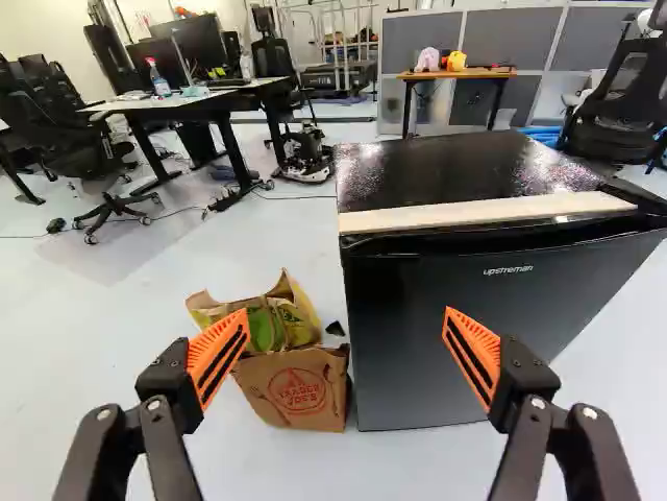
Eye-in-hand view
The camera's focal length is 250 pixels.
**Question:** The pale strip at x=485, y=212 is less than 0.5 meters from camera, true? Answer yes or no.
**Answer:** yes

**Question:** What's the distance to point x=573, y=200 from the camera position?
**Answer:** ~0.345 meters

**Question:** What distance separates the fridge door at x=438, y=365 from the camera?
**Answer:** ~0.515 meters

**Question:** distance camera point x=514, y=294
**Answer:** ~0.378 meters

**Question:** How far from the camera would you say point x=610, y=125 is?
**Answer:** ~1.389 meters

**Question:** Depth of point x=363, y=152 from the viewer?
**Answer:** ~0.557 meters

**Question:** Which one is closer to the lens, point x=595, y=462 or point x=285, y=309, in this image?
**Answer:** point x=595, y=462

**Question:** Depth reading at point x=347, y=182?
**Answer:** ~0.452 meters

